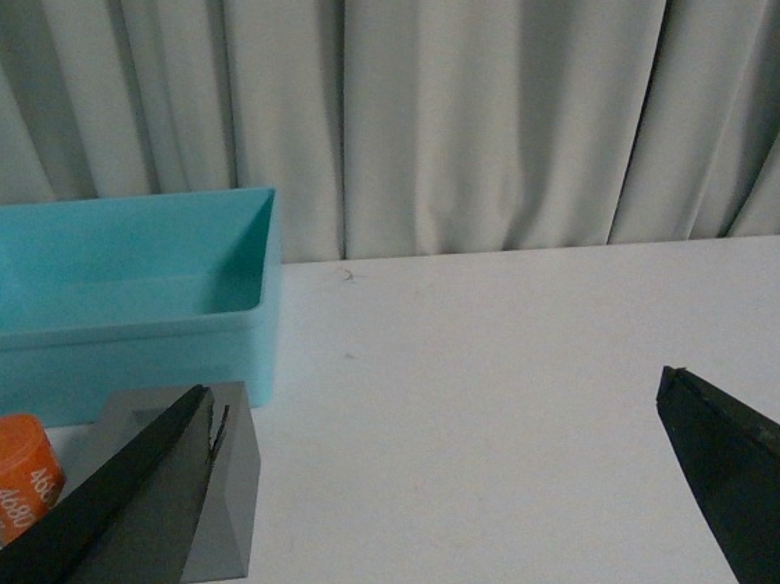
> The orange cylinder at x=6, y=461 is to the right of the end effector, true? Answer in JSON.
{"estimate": false}
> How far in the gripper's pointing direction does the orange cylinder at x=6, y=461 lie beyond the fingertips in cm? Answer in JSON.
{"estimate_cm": 14.1}
